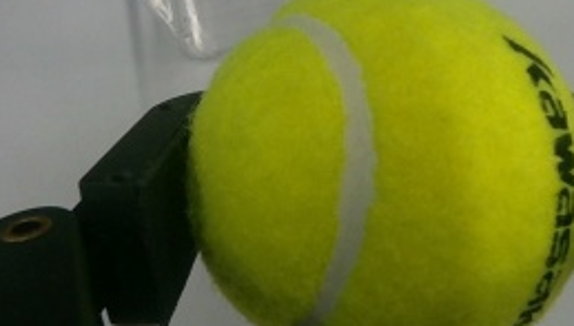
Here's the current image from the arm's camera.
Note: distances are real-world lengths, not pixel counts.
- Next, the distance between point (x=455, y=120) and point (x=342, y=211).
- 1.9 cm
- i need the depth for point (x=220, y=267)
A: 16.3 cm
B: 4.0 cm
C: 2.0 cm
D: 8.1 cm
- D
- Could you estimate how far point (x=535, y=296) is from the camera?
A: 6.9 cm
B: 3.8 cm
- A
- How far does point (x=189, y=202) lie from the point of view of this shot?
A: 4.2 cm
B: 6.1 cm
C: 3.0 cm
D: 8.7 cm
- D
